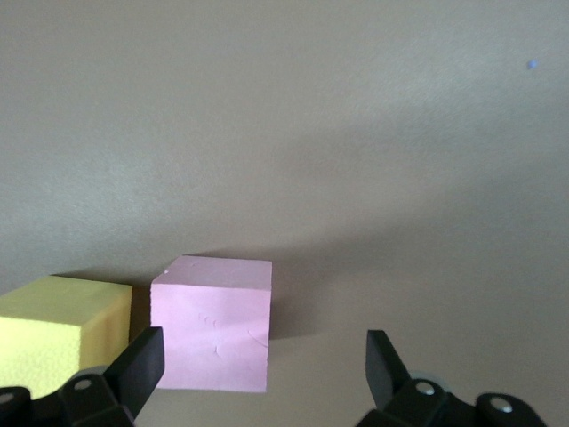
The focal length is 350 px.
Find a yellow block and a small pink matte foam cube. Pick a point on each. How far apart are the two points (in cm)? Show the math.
Yellow block: at (64, 325), depth ≈ 17.8 cm
Small pink matte foam cube: at (210, 302), depth ≈ 18.2 cm
Gap across the image ≈ 7.6 cm
Depth gap = 18.2 - 17.8 = 0.4 cm
Straight-line distance = √(gap across the image² + depth gap²) = √(7.6² + 0.4²) = 7.6 cm
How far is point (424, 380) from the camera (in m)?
0.108
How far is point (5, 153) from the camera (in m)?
0.227
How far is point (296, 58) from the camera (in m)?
0.222
